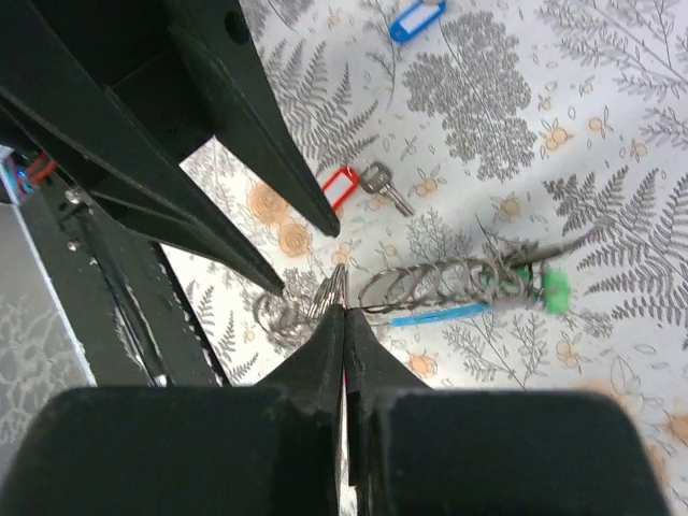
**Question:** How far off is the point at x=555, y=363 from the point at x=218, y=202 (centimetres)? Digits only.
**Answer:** 29.7

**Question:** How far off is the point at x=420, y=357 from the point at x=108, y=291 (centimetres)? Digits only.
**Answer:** 29.7

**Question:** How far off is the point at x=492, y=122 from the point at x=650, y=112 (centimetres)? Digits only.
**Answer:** 10.2

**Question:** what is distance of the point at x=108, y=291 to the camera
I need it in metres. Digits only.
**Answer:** 0.397

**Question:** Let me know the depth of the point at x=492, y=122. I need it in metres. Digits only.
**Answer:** 0.309

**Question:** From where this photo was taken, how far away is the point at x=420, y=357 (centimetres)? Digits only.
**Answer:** 31.7

